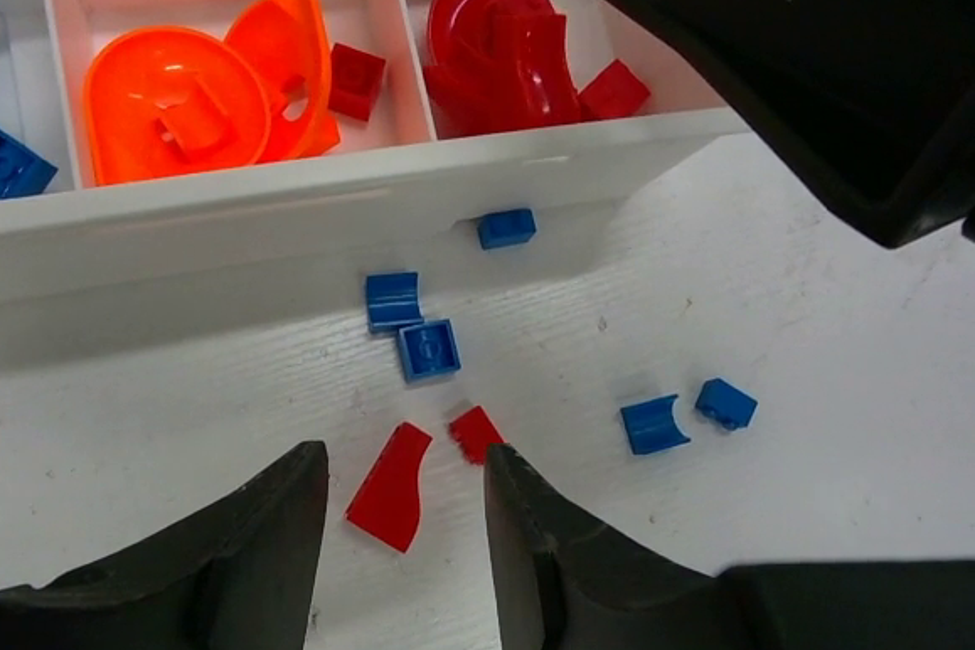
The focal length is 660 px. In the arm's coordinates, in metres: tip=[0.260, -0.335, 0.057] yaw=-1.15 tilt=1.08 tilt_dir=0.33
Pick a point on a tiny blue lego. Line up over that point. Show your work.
Tiny blue lego: pixel (723, 401)
Spot straight below the gripper: (398, 466)
Offset right in the picture ≈ 0.106 m
Offset up in the picture ≈ 0.022 m
Picture right, in the arm's axes = (cos(yaw), sin(yaw)) = (cos(-1.15), sin(-1.15)) = (0.408, -0.913)
Picture up, in the arm's axes = (-sin(yaw), cos(yaw)) = (0.913, 0.408)
Move = offset right × picture right + offset up × picture up = 0.106 × (0.408, -0.913) + 0.022 × (0.913, 0.408) = (0.063, -0.088) m
New position = tip + move = (0.260, -0.335) + (0.063, -0.088) = (0.323, -0.423) m
Distance to move = √(0.063² + (-0.088)²) = 0.108 m
Already lined up (within 0.02 m)? 0.108 ≥ 0.02, so no
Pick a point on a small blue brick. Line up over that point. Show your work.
Small blue brick: pixel (393, 307)
Spot straight below the gripper: (398, 466)
Offset right in the picture ≈ -0.001 m
Offset up in the picture ≈ 0.049 m
Picture right, in the arm's axes = (cos(yaw), sin(yaw)) = (cos(-1.15), sin(-1.15)) = (0.408, -0.913)
Picture up, in the arm's axes = (-sin(yaw), cos(yaw)) = (0.913, 0.408)
Move = offset right × picture right + offset up × picture up = -0.001 × (0.408, -0.913) + 0.049 × (0.913, 0.408) = (0.044, 0.021) m
New position = tip + move = (0.260, -0.335) + (0.044, 0.021) = (0.304, -0.314) m
Distance to move = √(0.044² + 0.021²) = 0.049 m
Already lined up (within 0.02 m)? 0.049 ≥ 0.02, so no
